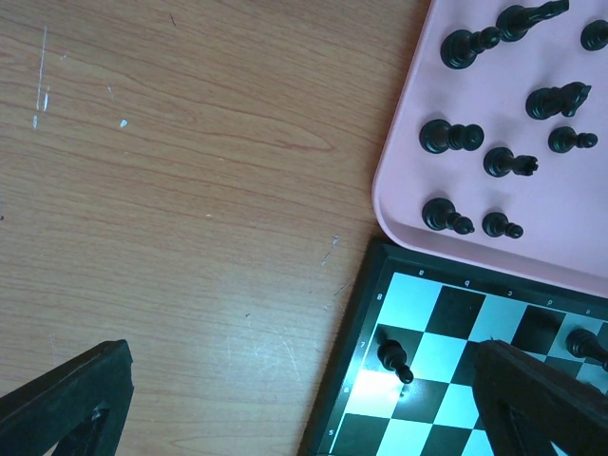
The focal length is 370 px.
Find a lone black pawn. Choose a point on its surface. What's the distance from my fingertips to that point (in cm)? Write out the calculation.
Where the fingertips would meet: at (303, 363), depth ≈ 9.5 cm
Lone black pawn: at (394, 359), depth ≈ 21.8 cm
Ahead = object depth − fingertip depth = 21.8 − 9.5 = 12.3 cm
Right of the fingertips ≈ 5.5 cm
Down from the fingertips ≈ 4.2 cm
Distance = √(ahead² + right² + down²) = √(12.3² + 5.5² + 4.2²) = 14.1 cm
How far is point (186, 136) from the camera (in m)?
0.19
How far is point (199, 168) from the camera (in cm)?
19.6
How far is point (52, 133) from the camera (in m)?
0.18
